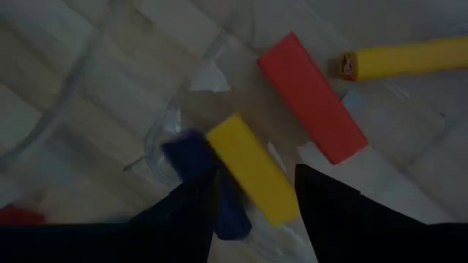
**Before grasping the long yellow block at pixel (x=259, y=175), what lateral and vertical alignment move is needed?**
right 0.3 centimetres, then down 1.9 centimetres

**From the wrist camera, does the long red block at pixel (x=296, y=77) show up left or right of the gripper?
A: left B: right**
B

**quick one: wrist camera frame, up or down for the fingers to point at the long red block at pixel (x=296, y=77)
A: up B: down**
A

**Tool tip moves 1 centimetre along its heading. Still short of the long red block at pixel (x=296, y=77) afterwards?
A: No B: Yes**
B

**How much reach is still needed along the approach axis to get level with the long yellow block at pixel (x=259, y=175)?
A: 2.9 centimetres B: 4.1 centimetres C: 8.0 centimetres D: 5.7 centimetres**
A

